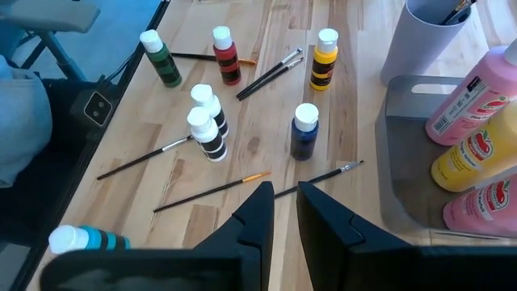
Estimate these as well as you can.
- Is the gripper more to the left than the purple cup located at [422, 37] is?
- yes
- distance camera the purple cup located at [422, 37]
Answer in cm. No need to be exact. Answer in a sentence.
- Relative to the camera, the purple cup located at [422, 37] sits at a depth of 32cm.
- How far are the gripper fingertips from the small white-capped bottle located at [205, 132]? Answer in cm. No need to be exact. Answer in a sentence.
- The straight-line distance between the gripper tips and the small white-capped bottle located at [205, 132] is 23cm.
- L/R offset to the yellow-labelled bottle located at [481, 157] from the tips? Answer in cm. No need to be exact. Answer in a sentence.
- To be in line with the yellow-labelled bottle located at [481, 157], the fingertips should slide 21cm to the right.
- From the fingertips, how far forward (along the gripper axis) is the yellow-labelled bottle located at [481, 157]? Answer in cm. No need to be exact. Answer in a sentence.
- The approach depth from the fingertips to the yellow-labelled bottle located at [481, 157] is about 15cm.
